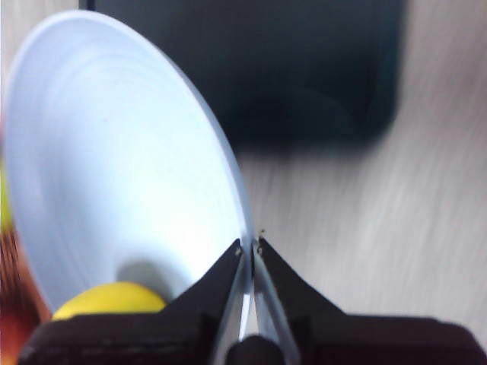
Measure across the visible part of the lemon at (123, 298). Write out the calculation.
Physical size ≈ 4.8 cm
Edge pixels: (66, 303), (159, 295)
Apparent size = √((159 − 66)² + (303 − 295)²) = 93 px
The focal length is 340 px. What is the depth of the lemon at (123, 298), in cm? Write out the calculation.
Depth = focal length × physical size ÷ apparent size = 340 × 4.8 ÷ 93 = 17.5 cm
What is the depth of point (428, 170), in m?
0.183
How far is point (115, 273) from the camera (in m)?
0.209
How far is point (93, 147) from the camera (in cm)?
19.5
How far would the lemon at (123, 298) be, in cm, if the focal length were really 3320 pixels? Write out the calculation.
Depth = focal length × physical size ÷ apparent size = 3320 × 4.8 ÷ 93 = 171.4 cm
